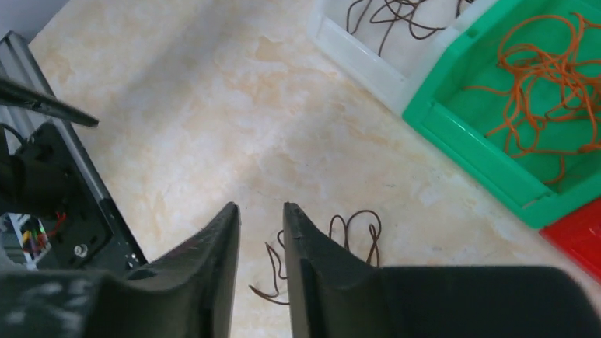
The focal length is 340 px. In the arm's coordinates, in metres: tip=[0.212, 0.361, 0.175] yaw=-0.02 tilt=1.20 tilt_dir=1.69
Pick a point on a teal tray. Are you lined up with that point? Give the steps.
Teal tray: pixel (546, 202)
Going straight down, the gripper lands at: (325, 237)
Error right in the picture ≈ 0.148 m
Error up in the picture ≈ 0.014 m
Picture right, in the arm's axes = (cos(yaw), sin(yaw)) = (cos(-0.02), sin(-0.02)) = (1.000, -0.020)
Picture up, in the arm's axes = (-sin(yaw), cos(yaw)) = (0.020, 1.000)
Move = error right · picture right + error up · picture up = 0.148 · (1.000, -0.020) + 0.014 · (0.020, 1.000) = (0.148, 0.011) m
New position = tip + move = (0.212, 0.361) + (0.148, 0.011) = (0.360, 0.372) m
Length of the move = √(0.148² + 0.011²) = 0.148 m
Lined up (within 0.02 m)? 0.148 ≥ 0.02, so no
